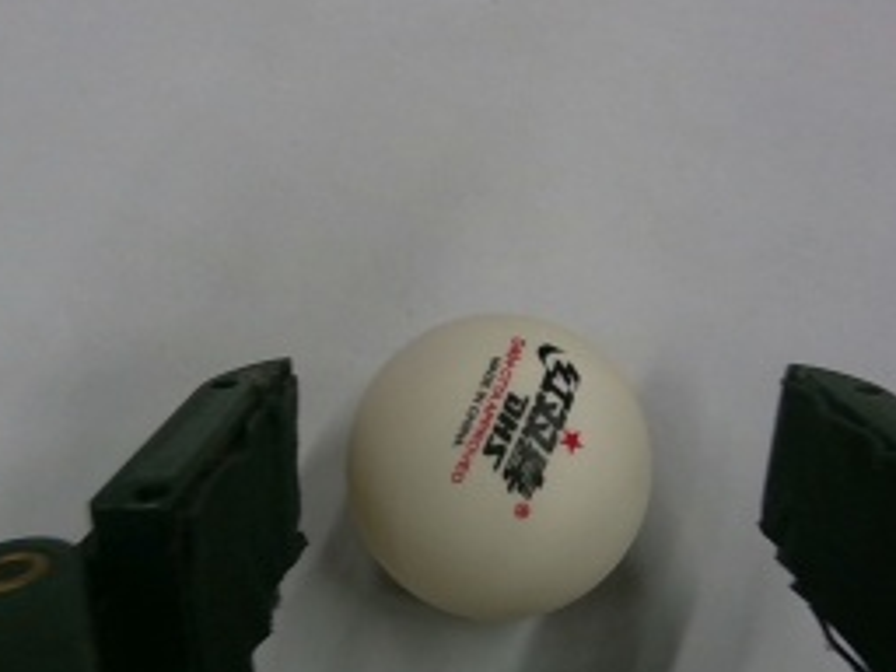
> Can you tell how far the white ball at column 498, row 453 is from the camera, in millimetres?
82
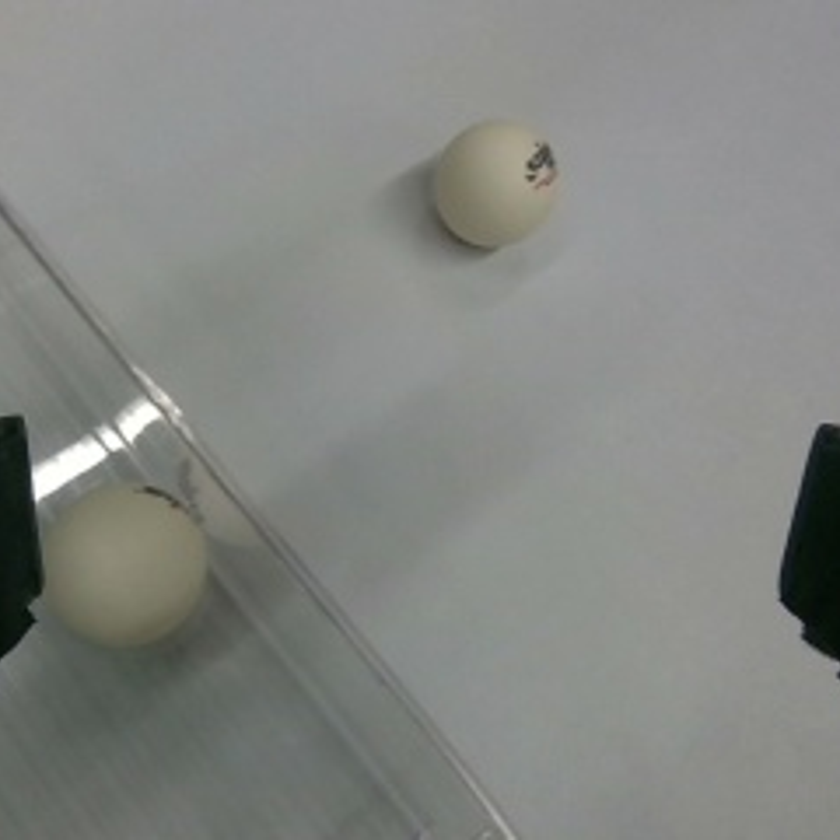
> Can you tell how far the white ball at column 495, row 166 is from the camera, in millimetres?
230
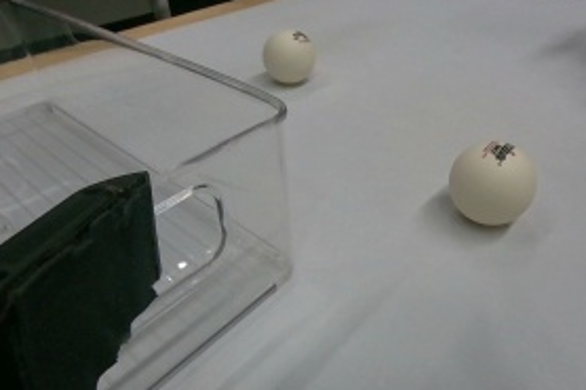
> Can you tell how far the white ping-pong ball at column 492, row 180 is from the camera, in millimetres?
201
